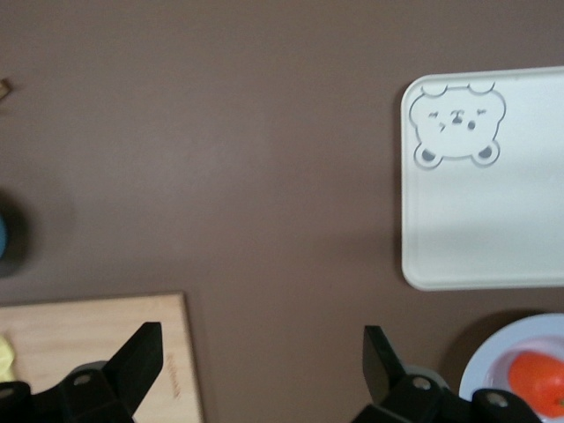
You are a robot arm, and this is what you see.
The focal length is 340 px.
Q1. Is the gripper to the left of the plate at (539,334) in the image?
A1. yep

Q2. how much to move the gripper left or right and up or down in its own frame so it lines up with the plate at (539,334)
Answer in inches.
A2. 13.1 to the right, 4.4 down

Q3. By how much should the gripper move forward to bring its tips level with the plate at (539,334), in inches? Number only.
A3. 10.0

